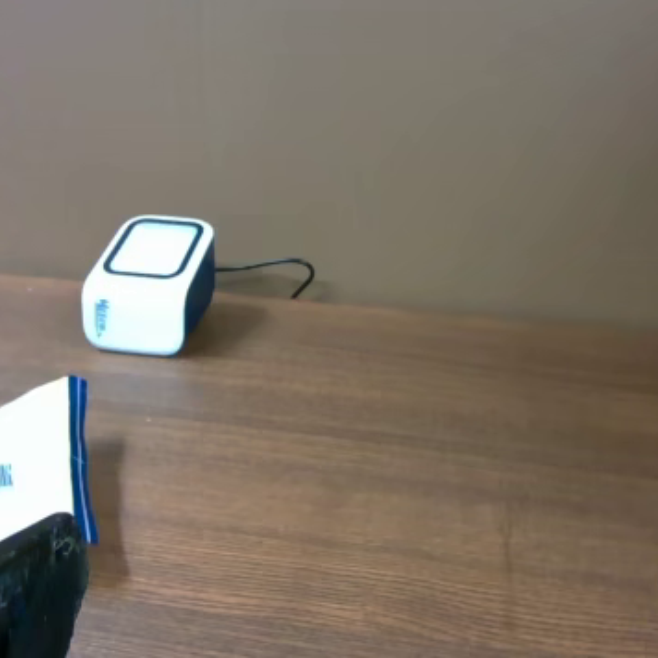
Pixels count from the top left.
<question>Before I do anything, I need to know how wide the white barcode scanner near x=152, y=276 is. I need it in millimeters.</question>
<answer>I'd put it at 104 mm.</answer>
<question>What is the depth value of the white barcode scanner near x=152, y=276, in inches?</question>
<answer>19.8 in, roughly.</answer>
